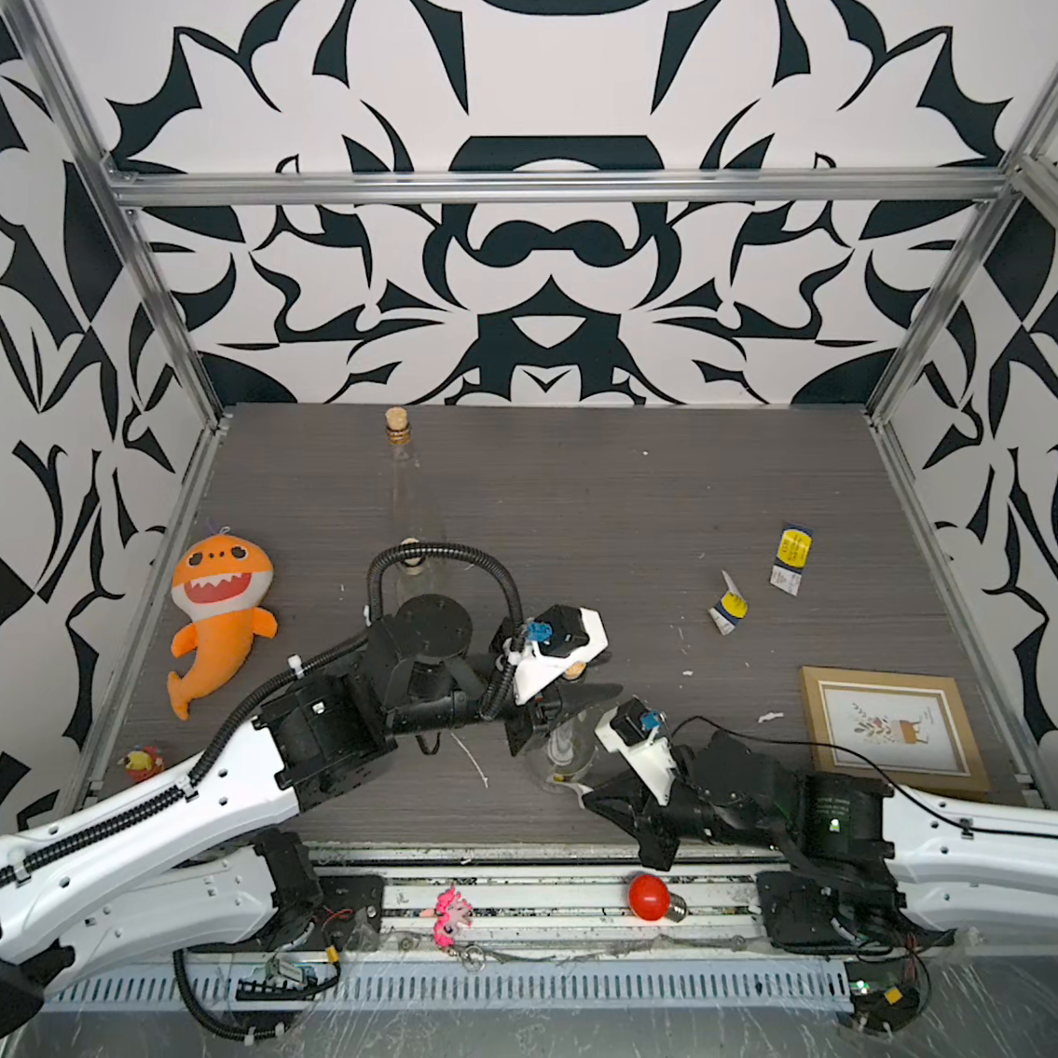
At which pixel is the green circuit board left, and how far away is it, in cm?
(286, 978), 69.4 cm
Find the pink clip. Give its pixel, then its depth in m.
(453, 913), 0.749 m
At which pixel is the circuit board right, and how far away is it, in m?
(884, 995), 0.718 m
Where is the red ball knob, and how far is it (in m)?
(650, 898), 0.737 m
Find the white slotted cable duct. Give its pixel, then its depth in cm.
(369, 986), 71.7 cm
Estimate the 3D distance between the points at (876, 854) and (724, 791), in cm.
12.2
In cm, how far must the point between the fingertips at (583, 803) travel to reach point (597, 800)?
2.6
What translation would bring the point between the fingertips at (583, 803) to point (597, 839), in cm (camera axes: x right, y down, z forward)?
2.1, 7.0, 6.5
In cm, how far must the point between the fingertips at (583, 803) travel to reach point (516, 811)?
12.0
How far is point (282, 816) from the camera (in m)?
0.479
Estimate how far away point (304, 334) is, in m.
1.143
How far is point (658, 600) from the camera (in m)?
1.003
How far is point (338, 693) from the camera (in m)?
0.526
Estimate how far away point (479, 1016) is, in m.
0.700
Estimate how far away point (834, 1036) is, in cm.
69.4
